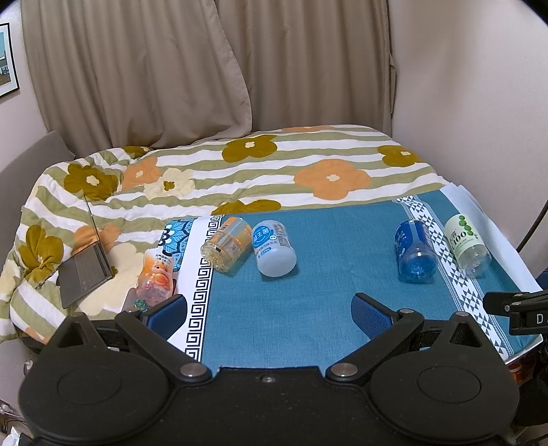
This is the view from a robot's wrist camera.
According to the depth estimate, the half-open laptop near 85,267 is 72 centimeters from the camera.
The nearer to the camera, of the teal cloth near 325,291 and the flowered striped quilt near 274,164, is the teal cloth.
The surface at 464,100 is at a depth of 71 centimeters.
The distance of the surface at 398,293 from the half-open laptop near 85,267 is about 91 centimeters.
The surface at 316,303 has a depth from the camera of 36 centimeters.
